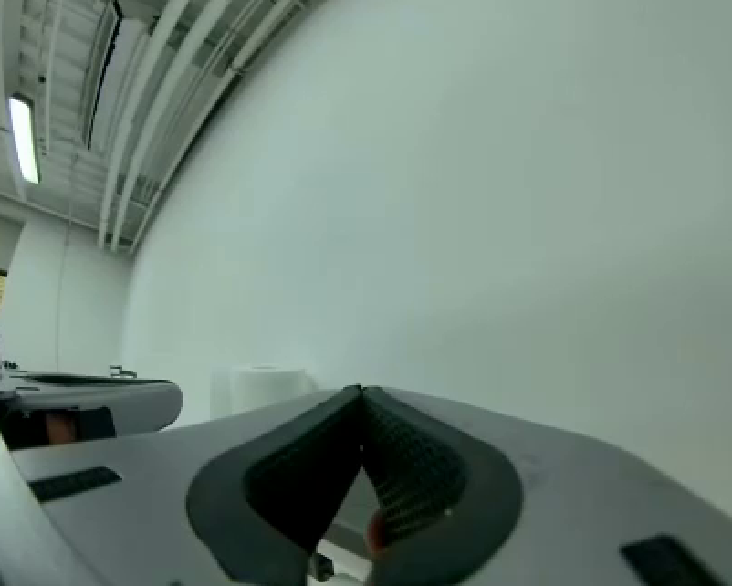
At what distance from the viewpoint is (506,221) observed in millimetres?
248

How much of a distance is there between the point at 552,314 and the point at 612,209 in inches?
4.24

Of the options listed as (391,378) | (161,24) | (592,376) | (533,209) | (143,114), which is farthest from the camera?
(143,114)

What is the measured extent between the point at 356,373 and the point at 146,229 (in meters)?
3.43

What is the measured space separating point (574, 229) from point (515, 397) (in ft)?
0.51

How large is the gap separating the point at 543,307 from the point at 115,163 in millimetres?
2827

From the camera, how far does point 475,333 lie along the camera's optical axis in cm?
25.3

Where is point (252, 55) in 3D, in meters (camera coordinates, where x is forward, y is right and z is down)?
(1.145, -0.653, -1.334)

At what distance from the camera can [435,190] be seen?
30.6 cm

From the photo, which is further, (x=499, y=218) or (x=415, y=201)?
(x=415, y=201)

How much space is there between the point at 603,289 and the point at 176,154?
2419 mm

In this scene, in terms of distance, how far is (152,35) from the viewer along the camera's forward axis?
0.81 metres

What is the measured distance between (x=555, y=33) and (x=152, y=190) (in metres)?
3.09

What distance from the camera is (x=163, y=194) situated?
84.38 inches

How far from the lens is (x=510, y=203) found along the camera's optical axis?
0.25 metres

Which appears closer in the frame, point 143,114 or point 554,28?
point 554,28

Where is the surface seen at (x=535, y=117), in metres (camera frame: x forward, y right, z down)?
(0.236, 0.190, -0.184)

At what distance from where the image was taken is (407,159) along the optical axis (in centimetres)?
34.2

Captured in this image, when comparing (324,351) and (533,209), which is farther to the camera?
(324,351)

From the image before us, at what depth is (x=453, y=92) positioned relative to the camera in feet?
1.02

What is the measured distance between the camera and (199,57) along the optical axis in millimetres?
1100

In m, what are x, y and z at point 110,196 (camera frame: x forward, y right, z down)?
(2.006, -2.545, -0.861)

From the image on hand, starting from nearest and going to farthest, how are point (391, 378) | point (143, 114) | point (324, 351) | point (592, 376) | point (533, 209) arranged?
point (592, 376) → point (533, 209) → point (391, 378) → point (324, 351) → point (143, 114)
